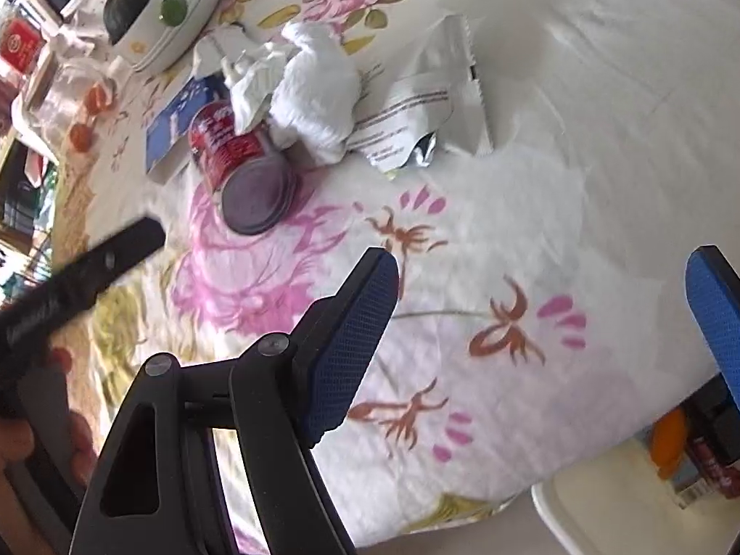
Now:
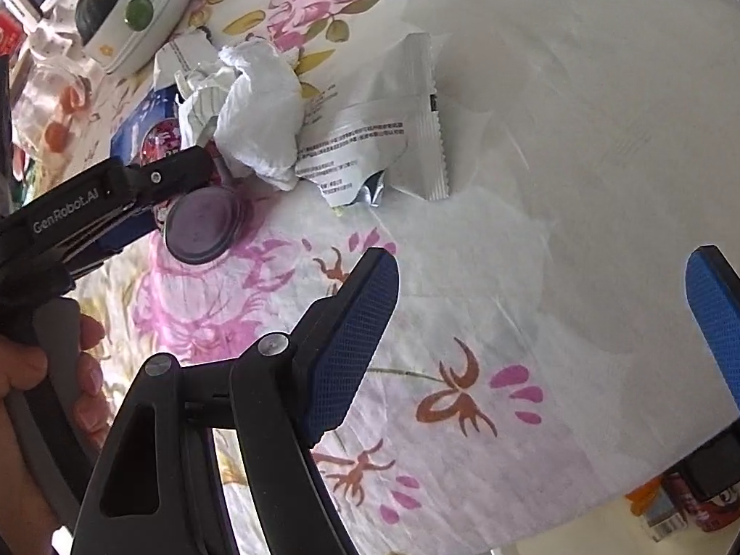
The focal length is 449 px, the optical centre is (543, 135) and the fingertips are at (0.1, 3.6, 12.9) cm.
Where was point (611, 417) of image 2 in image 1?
[649, 337]
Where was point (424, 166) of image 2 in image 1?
[469, 127]
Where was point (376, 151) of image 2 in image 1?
[425, 116]
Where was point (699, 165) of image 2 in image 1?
[717, 118]
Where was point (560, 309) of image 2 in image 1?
[598, 243]
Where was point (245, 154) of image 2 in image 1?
[310, 122]
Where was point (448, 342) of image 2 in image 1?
[498, 280]
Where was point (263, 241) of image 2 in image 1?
[314, 209]
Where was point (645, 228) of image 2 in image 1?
[672, 171]
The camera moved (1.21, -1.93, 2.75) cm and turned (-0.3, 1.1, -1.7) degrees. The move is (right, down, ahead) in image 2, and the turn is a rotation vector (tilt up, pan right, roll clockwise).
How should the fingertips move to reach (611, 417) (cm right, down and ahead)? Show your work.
Same point in image 1: (649, 337)
Lens distortion: too large to triangulate
Depth ≈ 13.3 cm
Right of the camera ≈ 2.4 cm
Down from the camera ≈ 9.9 cm
From the fingertips = (right, down, depth) - fingertips = (2.4, 9.9, 13.3) - (0.1, 3.6, 12.9) = (2.3, 6.3, 0.4) cm
Would the fingertips close on that exact spot? no
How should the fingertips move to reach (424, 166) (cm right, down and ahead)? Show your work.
Same point in image 1: (469, 127)
Lens distortion: small
Corrected for the turn = (469, 127) rotated by (0.3, -1.1, 1.7) degrees = (460, 122)
Shift in y = 122 - 166 = -44 px
Pixels from centre = 122 - 135 = -13 px
Depth = (focal length · move down - pixels from centre · move ahead) / shift = (449 · (-1.93) - (-13) · 2.75) / (-44) = (-866.57 - (-35.75)) / (-44) = -830.82 / (-44) = 18.9 cm
Right of the camera = (x - centre x) · depth / focal length = (424 - 543) · 18.9 / 449 = -5.0 cm
Down from the camera = (y - centre y) · depth / focal length = (166 - 135) · 18.9 / 449 = 1.3 cm
From the fingertips = (right, down, depth) - fingertips = (-5.0, 1.3, 18.9) - (0.1, 3.6, 12.9) = (-5.1, -2.3, 6.0) cm
Would the fingertips close on that exact spot? no
